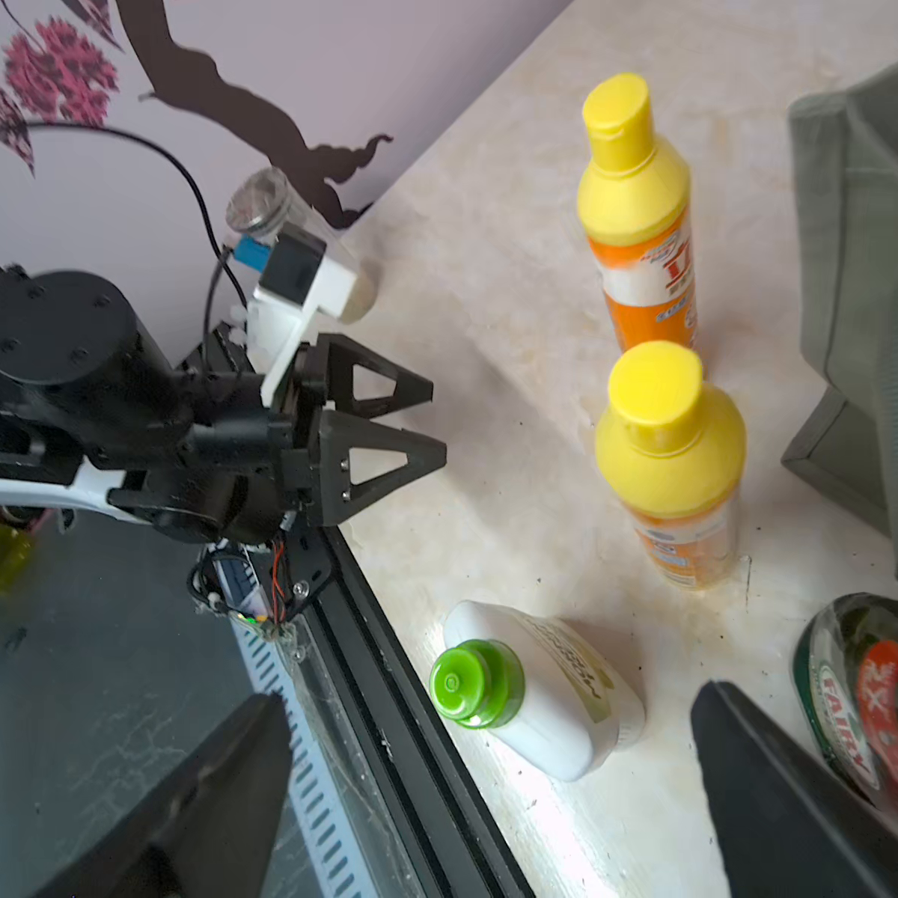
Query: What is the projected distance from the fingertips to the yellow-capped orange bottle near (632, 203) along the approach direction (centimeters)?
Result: Roughly 18.9 centimeters
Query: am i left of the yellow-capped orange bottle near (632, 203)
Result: Yes
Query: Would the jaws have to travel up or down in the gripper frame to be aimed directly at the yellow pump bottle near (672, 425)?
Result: Up
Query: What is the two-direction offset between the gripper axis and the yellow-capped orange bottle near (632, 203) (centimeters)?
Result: 6.2 centimeters to the right, 7.2 centimeters up
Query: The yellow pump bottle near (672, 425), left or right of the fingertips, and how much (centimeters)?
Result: 5.4 centimeters to the right
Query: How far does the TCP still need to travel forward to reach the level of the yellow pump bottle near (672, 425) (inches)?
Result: Roughly 3.0 inches
